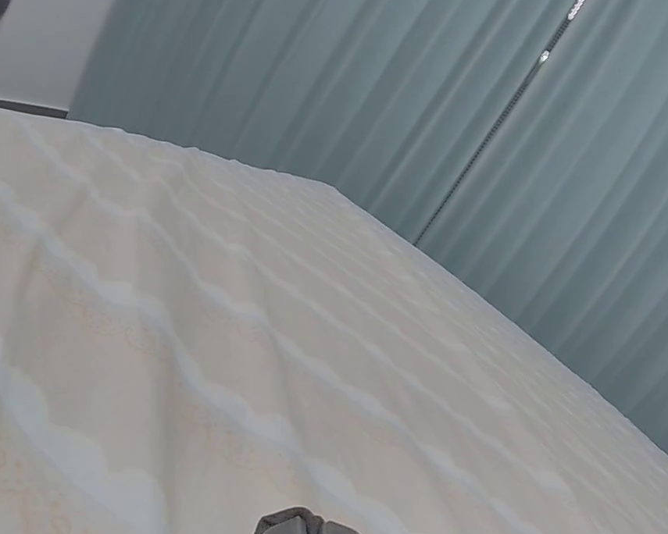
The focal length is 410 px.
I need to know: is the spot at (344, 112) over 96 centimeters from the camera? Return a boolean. True
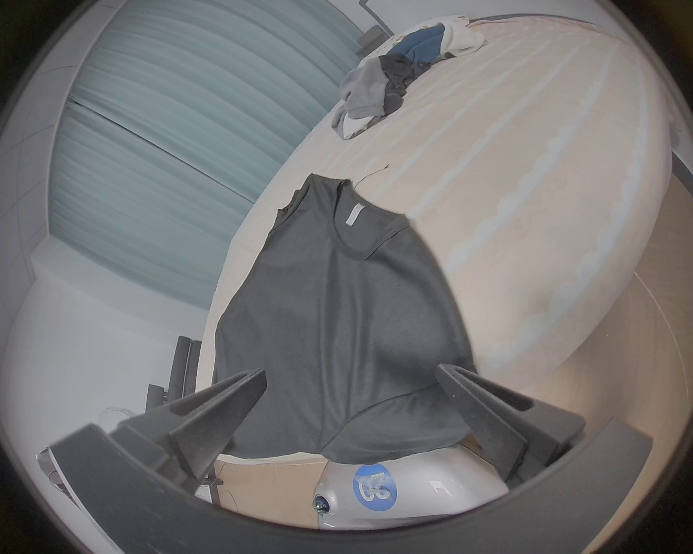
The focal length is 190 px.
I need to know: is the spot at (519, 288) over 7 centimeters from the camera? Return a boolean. True
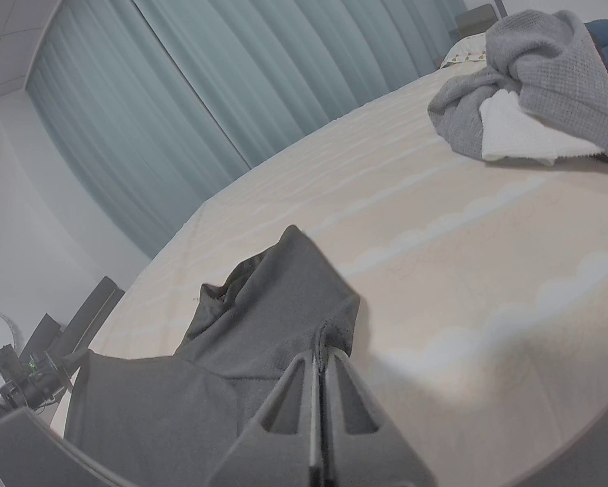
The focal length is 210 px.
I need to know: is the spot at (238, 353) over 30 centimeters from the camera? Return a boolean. False
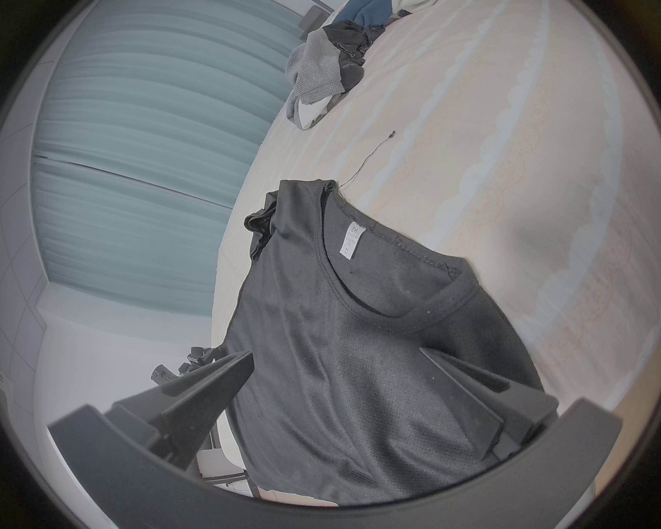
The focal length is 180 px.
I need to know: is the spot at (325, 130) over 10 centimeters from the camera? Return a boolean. True
